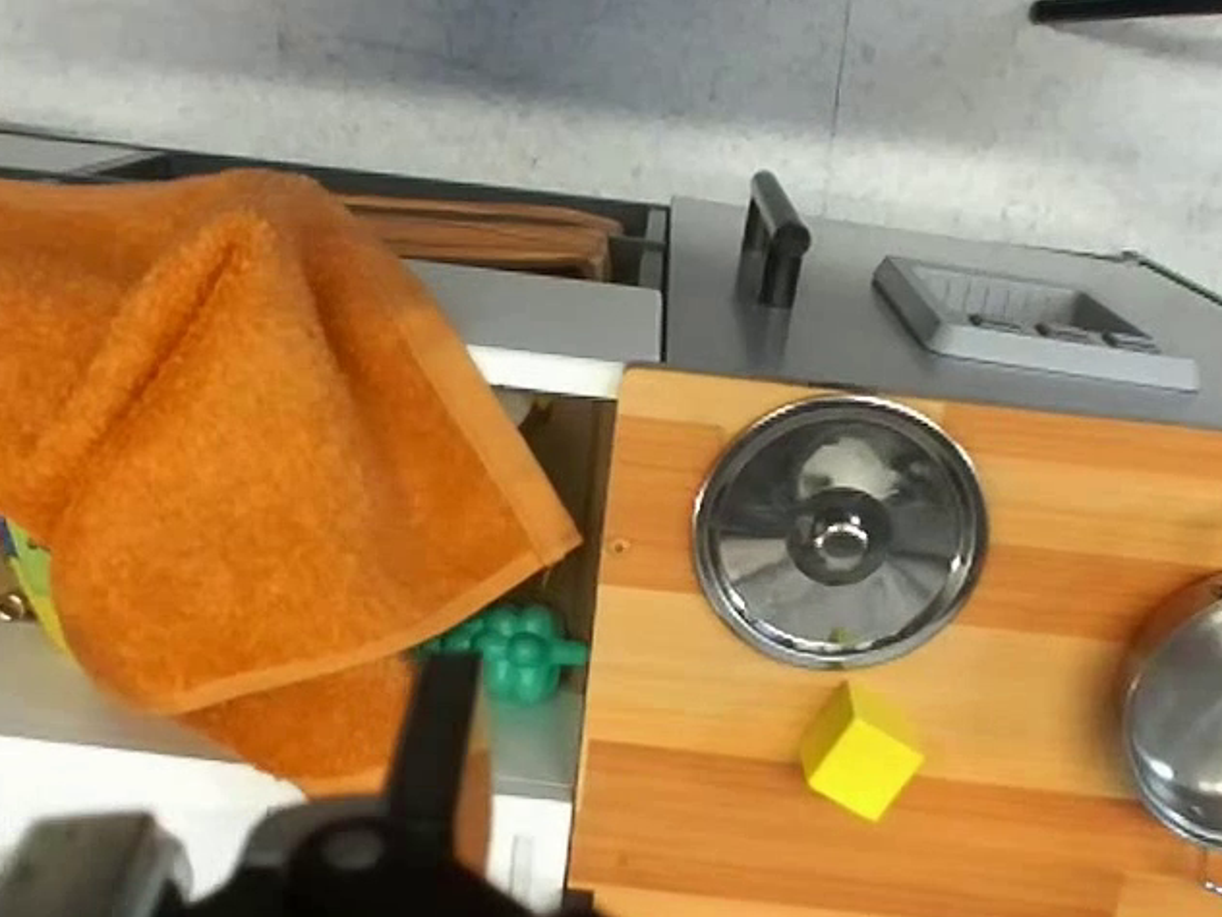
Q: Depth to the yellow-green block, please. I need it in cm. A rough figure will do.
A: 49 centimeters
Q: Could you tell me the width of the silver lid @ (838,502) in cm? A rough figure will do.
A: 10 centimeters
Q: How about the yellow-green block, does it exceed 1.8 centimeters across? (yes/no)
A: yes
